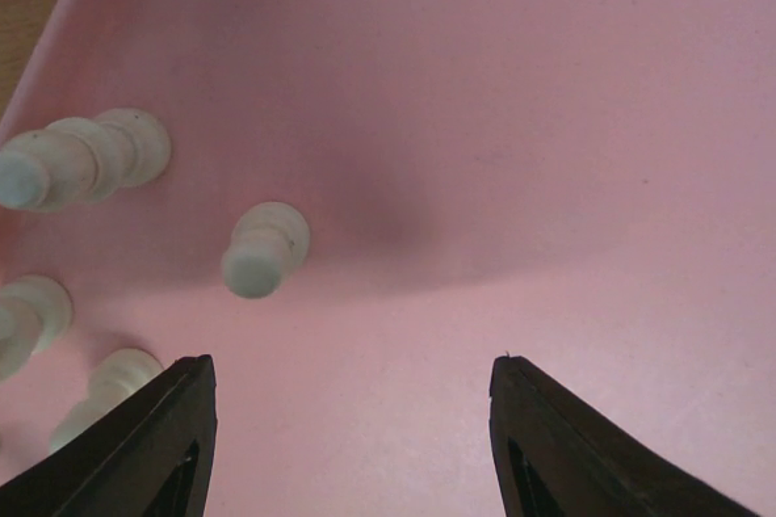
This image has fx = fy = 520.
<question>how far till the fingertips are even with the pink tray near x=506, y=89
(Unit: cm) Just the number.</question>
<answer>3.6</answer>
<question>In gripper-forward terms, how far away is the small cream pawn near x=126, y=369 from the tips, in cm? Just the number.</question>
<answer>1.6</answer>
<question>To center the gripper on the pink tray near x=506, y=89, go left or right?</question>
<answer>right</answer>
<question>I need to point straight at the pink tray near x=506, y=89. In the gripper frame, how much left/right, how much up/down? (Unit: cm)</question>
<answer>3.2 to the right, 4.8 up</answer>
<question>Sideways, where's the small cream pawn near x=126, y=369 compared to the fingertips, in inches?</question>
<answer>2.0 to the left</answer>
